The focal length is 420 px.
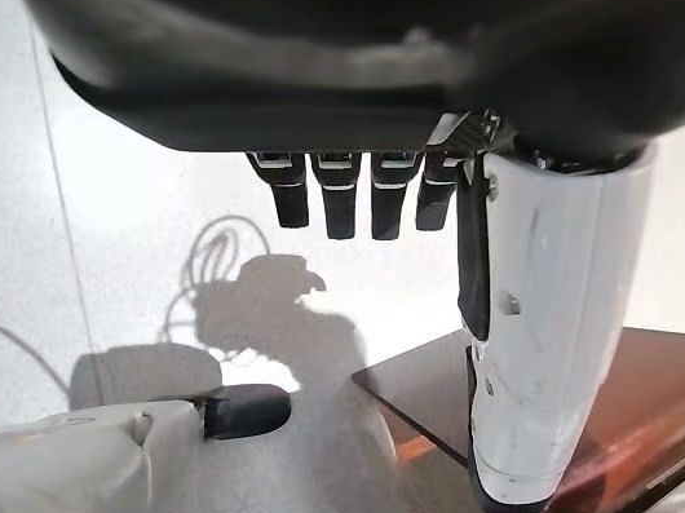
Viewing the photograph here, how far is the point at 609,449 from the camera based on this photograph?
265 mm

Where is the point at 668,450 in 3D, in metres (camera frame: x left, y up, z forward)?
(-0.217, -0.129, 0.264)

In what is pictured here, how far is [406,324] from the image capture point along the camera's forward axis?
609 millimetres

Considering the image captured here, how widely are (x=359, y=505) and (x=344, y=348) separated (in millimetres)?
206

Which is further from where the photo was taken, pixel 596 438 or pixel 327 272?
pixel 327 272

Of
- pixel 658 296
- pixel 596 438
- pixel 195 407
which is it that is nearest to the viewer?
pixel 596 438

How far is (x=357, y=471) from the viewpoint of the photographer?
557 mm

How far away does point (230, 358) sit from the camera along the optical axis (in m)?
0.55

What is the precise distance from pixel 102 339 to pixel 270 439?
24.1 cm

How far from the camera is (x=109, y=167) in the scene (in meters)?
0.56

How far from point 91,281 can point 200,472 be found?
0.27 m

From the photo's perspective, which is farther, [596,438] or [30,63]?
[30,63]

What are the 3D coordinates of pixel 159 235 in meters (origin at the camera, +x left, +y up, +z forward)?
(0.237, 0.026, 0.561)

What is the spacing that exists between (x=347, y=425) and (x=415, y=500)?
5.59 inches

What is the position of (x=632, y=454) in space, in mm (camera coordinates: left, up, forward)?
(-190, -130, 262)

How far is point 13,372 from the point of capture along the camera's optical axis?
0.50 meters

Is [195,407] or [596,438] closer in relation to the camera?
[596,438]

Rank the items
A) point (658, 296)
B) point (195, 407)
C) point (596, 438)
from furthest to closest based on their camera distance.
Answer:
point (658, 296) → point (195, 407) → point (596, 438)

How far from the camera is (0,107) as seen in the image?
0.55 meters

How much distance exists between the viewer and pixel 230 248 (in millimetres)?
577

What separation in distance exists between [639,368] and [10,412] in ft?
2.15

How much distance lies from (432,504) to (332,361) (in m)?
0.24

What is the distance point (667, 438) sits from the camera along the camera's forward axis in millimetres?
269
